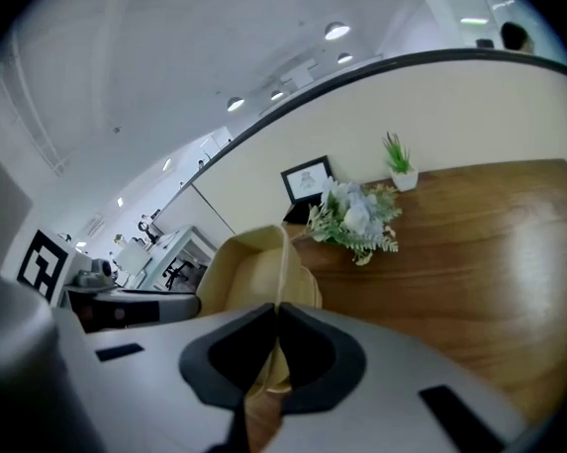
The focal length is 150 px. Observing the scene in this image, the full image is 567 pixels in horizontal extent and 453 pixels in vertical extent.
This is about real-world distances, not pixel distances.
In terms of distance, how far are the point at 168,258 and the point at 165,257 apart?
2.4cm

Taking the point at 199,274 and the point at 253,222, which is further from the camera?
the point at 199,274

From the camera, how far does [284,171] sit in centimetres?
45.7

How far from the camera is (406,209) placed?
259 mm

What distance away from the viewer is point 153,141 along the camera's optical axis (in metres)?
2.69

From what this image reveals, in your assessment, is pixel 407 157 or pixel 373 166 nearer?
pixel 407 157

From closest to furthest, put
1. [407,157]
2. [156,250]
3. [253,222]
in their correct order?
[407,157], [253,222], [156,250]

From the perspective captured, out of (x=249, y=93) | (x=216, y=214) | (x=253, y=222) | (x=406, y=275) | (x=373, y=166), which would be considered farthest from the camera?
(x=249, y=93)

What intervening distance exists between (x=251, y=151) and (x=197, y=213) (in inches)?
27.37

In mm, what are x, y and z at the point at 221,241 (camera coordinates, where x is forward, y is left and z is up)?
(1111, 487, -120)

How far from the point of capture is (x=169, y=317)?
0.10m

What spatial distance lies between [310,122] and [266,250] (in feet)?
1.14

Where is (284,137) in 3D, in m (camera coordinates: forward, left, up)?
(0.394, -0.004, 0.254)

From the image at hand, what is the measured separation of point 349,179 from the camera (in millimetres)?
406

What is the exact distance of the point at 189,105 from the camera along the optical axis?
9.774 feet

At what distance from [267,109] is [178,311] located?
7.37m

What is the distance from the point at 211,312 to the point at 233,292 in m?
0.04

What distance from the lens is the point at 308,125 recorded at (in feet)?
1.14

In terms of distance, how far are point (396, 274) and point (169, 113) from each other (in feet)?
15.98

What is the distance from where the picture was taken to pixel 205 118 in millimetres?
3588

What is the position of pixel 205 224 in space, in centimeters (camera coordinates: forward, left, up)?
(100.4, 56.4, 1.9)

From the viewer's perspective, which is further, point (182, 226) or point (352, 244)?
point (182, 226)

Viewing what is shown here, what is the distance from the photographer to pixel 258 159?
0.47 metres
